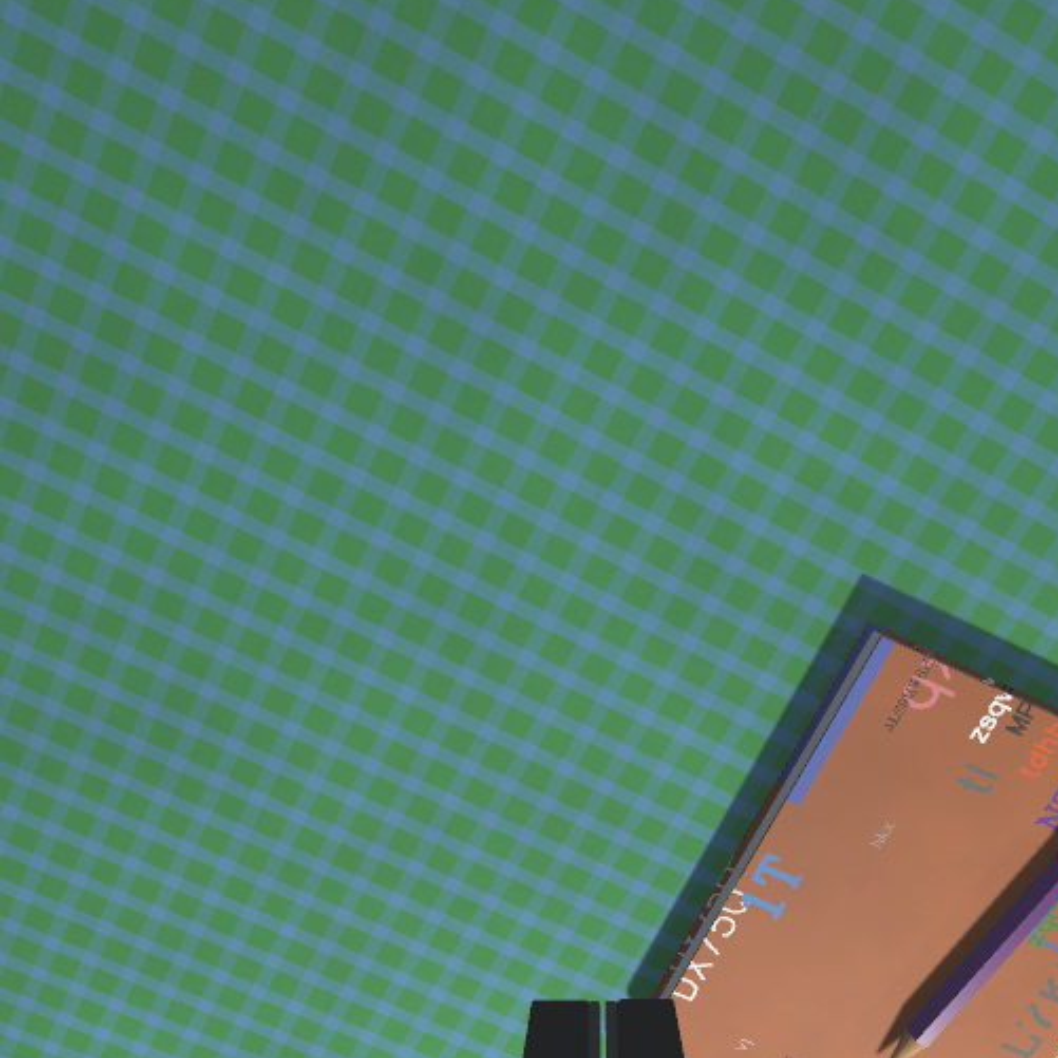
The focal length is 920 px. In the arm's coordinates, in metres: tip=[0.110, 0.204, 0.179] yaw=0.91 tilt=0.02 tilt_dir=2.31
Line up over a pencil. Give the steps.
Pencil: at (997, 947)
Spot straight below the gripper: (596, 660)
Offset right in the image ≈ 0.106 m
Offset up in the image ≈ -0.076 m
Image right, in the arm's axes = (cos(yaw), sin(yaw)) = (cos(0.91), sin(0.91)) = (0.614, 0.790)
Image up, in the arm's axes = (-sin(yaw), cos(yaw)) = (-0.790, 0.614)
Move = offset right * image right + offset up * image up = 0.106 * (0.614, 0.790) + (-0.076) * (-0.790, 0.614) = (0.125, 0.037) m
Goal = tip + move = (0.110, 0.204) + (0.125, 0.037) = (0.235, 0.241) m
Distance to move = sqrt(0.125^2 + 0.037^2) = 0.130 m
Lined up to begin with (within 0.02 m)? 0.130 >= 0.02, so no
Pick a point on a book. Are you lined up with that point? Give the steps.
Book: at (913, 890)
Spot straight below the gripper: (596, 660)
Offset right in the image ≈ 0.085 m
Offset up in the image ≈ -0.063 m
Image right, in the arm's axes = (cos(yaw), sin(yaw)) = (cos(0.91), sin(0.91)) = (0.614, 0.790)
Image up, in the arm's axes = (-sin(yaw), cos(yaw)) = (-0.790, 0.614)
Move = offset right * image right + offset up * image up = 0.085 * (0.614, 0.790) + (-0.063) * (-0.790, 0.614) = (0.102, 0.028) m
Goal = tip + move = (0.110, 0.204) + (0.102, 0.028) = (0.212, 0.232) m
Distance to move = sqrt(0.102^2 + 0.028^2) = 0.106 m
Lined up (within 0.02 m)? 0.106 >= 0.02, so no
